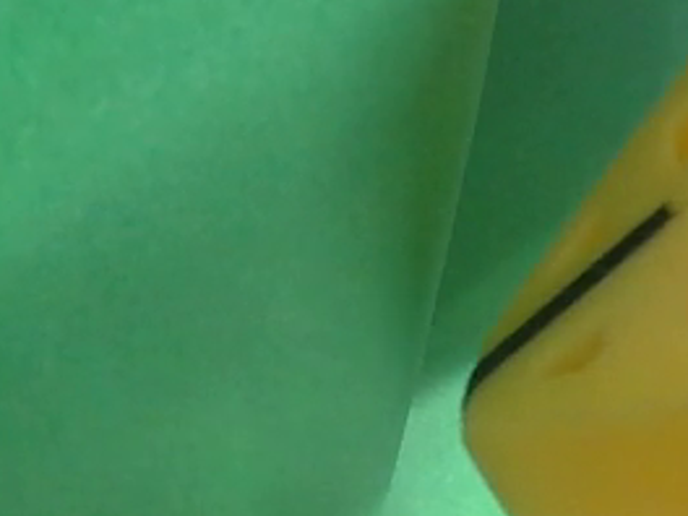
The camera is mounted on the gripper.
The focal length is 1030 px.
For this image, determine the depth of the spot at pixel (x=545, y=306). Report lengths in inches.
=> I'd estimate 2.9 in.
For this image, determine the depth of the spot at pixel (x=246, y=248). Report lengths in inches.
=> I'd estimate 3.2 in.
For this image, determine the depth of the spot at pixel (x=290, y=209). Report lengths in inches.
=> I'd estimate 3.2 in.
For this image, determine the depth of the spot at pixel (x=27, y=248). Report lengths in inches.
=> I'd estimate 2.8 in.
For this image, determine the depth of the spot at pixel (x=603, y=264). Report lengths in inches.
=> I'd estimate 2.7 in.
